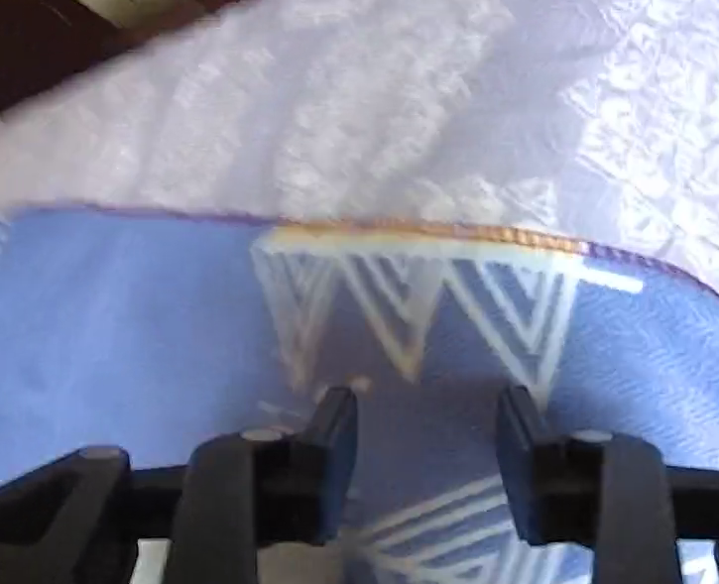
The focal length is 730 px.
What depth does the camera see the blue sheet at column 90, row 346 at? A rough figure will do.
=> 37 cm.
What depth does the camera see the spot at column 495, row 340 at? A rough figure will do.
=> 18 cm.
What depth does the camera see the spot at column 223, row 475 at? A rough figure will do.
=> 9 cm.
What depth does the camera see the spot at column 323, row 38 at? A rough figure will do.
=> 31 cm.
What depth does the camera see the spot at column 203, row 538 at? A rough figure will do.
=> 7 cm.
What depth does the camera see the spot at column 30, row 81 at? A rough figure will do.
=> 249 cm.
